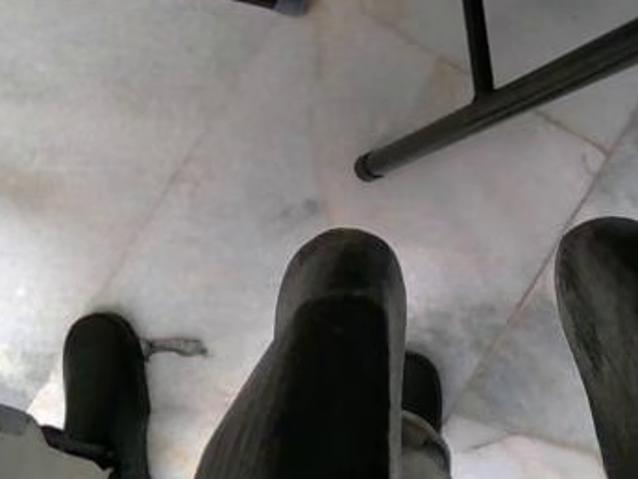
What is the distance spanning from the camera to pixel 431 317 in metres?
0.646

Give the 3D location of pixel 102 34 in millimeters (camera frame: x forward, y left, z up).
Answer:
(707, 196, 188)

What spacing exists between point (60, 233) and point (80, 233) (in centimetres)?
1.9

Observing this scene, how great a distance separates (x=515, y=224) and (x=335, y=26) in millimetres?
236

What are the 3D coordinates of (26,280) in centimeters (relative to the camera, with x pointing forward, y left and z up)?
(70.3, 25.8, -3.6)

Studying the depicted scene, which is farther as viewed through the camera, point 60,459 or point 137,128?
point 137,128

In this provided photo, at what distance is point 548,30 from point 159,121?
353mm

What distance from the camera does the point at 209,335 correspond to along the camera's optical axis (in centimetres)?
67.6

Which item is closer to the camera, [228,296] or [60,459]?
[60,459]

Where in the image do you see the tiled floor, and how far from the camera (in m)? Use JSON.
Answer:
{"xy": [39, 148], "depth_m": 0.710}

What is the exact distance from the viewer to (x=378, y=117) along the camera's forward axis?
66.0cm

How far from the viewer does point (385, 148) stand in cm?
60.3

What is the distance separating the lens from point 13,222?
70.7cm

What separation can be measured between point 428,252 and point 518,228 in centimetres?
8.0

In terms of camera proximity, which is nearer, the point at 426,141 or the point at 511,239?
the point at 426,141

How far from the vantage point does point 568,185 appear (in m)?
0.631

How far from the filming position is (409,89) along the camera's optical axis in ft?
2.155

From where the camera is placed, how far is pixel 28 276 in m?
0.703
